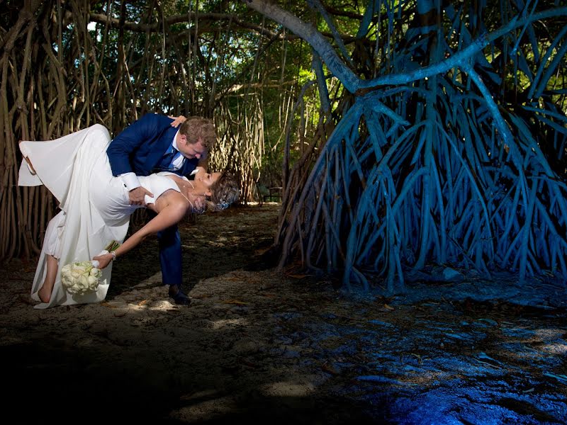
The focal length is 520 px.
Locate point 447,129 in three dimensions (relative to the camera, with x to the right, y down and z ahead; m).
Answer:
(1.19, -0.60, 3.74)

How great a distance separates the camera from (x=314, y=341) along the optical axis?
2.25 meters

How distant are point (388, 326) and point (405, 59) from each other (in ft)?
6.93

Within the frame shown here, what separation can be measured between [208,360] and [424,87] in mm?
2544

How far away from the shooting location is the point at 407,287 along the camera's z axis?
3.26 metres

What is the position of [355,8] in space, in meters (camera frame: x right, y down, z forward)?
(0.79, -2.26, 5.70)

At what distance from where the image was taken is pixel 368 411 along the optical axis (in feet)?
5.23

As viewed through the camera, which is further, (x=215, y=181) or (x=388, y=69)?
(x=388, y=69)

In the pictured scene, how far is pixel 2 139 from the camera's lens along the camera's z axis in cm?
362

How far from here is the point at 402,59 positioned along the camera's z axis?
375 cm

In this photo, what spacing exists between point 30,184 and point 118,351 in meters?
1.27

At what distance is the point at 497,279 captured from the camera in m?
3.45

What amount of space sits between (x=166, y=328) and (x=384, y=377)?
103 centimetres

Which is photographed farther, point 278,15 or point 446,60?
point 278,15

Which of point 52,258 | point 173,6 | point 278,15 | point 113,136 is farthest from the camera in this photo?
point 173,6

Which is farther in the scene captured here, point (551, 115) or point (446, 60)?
point (551, 115)

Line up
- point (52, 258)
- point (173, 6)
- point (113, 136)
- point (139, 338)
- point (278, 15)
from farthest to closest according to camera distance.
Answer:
point (173, 6)
point (113, 136)
point (278, 15)
point (52, 258)
point (139, 338)

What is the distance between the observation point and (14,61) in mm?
3678

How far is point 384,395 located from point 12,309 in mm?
1893

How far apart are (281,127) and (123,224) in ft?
24.7

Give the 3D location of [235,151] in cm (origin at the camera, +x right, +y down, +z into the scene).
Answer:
(-79, -101, 849)

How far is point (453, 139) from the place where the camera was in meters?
3.68

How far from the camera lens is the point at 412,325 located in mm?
2537
